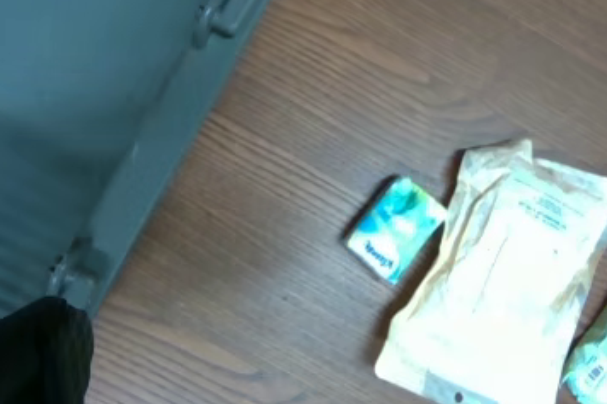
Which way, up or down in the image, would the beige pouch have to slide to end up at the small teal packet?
up
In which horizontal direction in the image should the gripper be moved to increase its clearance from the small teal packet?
left
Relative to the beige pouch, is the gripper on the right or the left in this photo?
left
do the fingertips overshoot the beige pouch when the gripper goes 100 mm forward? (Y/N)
N
